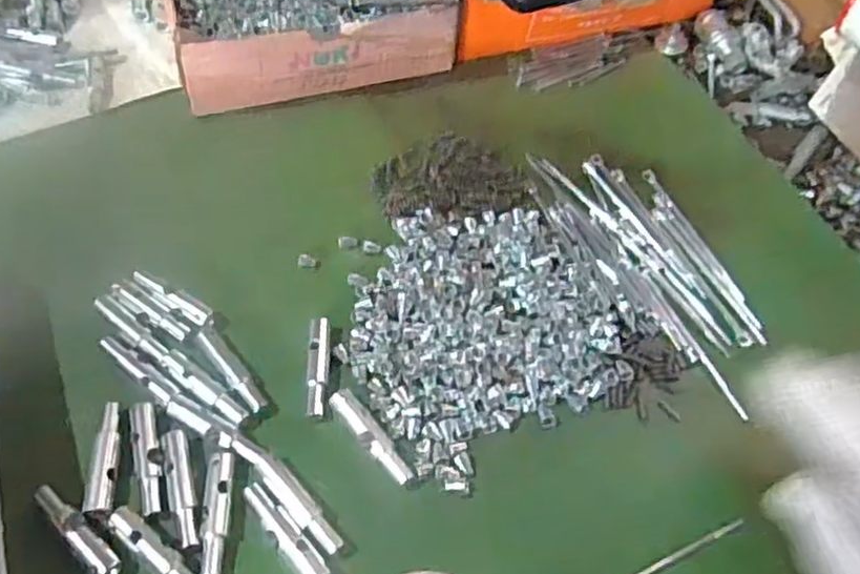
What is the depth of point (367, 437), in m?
0.321
